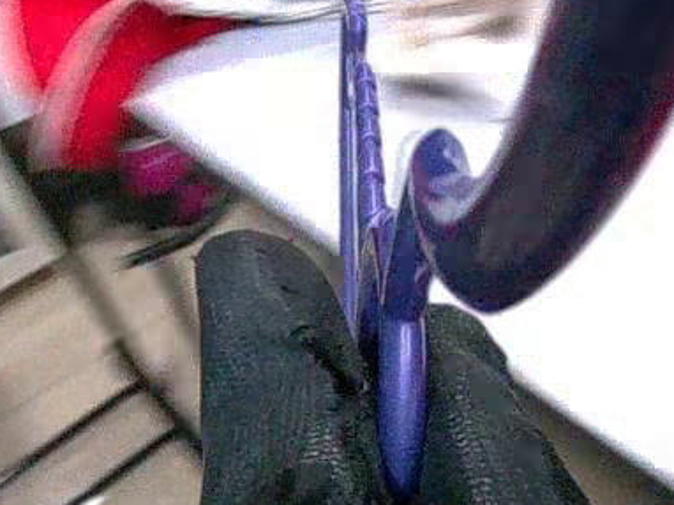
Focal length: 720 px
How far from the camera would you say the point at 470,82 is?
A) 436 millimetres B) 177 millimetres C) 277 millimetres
C) 277 millimetres
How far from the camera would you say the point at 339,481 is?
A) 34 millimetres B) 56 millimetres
B) 56 millimetres
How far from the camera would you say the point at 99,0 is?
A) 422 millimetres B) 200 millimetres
A) 422 millimetres
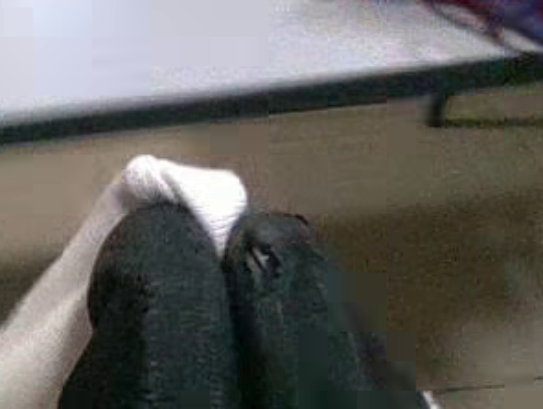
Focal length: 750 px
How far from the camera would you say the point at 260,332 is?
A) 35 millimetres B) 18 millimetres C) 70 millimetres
C) 70 millimetres
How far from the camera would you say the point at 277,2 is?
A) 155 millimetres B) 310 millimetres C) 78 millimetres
B) 310 millimetres
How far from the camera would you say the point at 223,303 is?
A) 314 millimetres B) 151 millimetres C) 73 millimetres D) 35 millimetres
C) 73 millimetres
